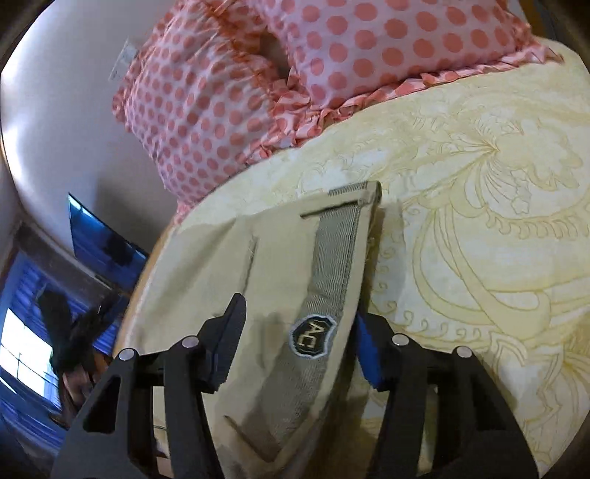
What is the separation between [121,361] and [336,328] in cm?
9.2

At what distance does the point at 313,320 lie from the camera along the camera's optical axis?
11.1 cm

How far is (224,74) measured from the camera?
0.333 metres

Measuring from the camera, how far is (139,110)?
1.253 ft

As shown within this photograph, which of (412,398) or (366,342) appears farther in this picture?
(366,342)

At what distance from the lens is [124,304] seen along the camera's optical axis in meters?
0.896

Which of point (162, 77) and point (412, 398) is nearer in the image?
point (412, 398)

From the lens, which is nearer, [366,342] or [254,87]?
[366,342]

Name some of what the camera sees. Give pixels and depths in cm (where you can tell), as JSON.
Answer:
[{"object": "dark screen", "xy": [100, 243], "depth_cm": 88.9}, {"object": "dark badge", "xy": [312, 335]}]

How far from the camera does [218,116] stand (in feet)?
1.260

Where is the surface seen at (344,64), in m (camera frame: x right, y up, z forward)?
(0.071, 0.256, 0.254)

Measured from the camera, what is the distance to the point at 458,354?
0.057 metres

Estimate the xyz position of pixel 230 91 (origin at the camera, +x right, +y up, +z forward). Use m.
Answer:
(-0.123, 0.282, 0.353)

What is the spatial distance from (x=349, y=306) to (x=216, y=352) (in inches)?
2.45

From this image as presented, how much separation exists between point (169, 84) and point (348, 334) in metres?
0.539

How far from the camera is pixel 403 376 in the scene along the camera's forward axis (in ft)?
0.176

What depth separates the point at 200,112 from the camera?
38.0cm
